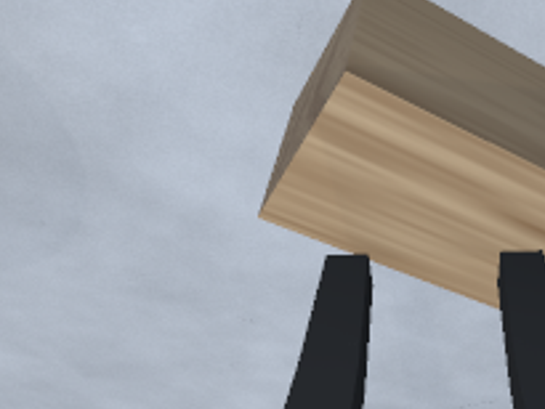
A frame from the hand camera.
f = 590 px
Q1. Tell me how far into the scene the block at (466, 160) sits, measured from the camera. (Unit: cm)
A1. The depth is 9.7 cm.

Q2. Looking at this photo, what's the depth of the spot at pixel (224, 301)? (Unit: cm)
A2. Around 21.6 cm.

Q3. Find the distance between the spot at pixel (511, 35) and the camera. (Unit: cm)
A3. The depth is 11.6 cm.

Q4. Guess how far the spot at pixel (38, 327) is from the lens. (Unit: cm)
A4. 25.2 cm.

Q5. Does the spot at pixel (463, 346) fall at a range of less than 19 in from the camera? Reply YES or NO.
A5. YES.

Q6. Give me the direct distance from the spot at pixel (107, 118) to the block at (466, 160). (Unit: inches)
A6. About 3.8 in.

